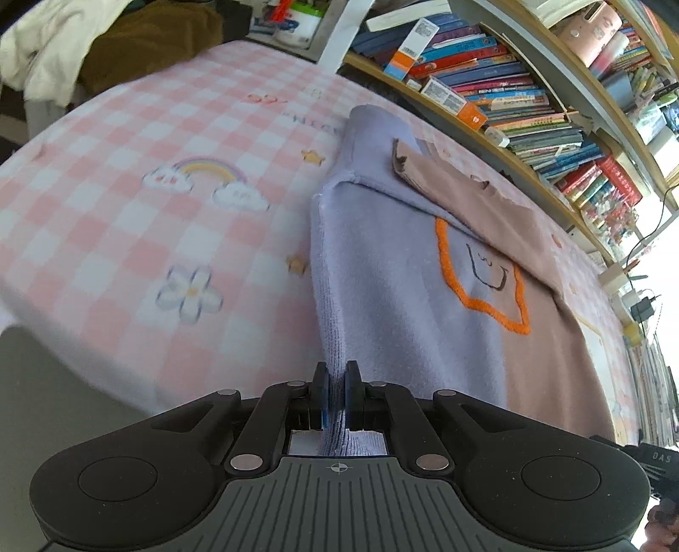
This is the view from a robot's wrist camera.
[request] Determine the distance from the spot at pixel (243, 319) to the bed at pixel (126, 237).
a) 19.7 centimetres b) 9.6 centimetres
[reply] b
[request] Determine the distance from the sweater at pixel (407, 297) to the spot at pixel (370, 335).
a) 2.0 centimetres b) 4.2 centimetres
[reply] b
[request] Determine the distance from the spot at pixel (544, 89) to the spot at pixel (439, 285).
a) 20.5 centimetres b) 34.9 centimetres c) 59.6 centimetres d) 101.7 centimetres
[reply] c
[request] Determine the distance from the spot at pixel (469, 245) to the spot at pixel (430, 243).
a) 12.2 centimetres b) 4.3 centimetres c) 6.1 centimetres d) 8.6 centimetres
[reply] c
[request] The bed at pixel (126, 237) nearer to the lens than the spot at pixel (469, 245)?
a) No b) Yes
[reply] b
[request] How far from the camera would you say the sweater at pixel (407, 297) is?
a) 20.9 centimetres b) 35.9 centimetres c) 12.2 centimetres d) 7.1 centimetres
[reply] a
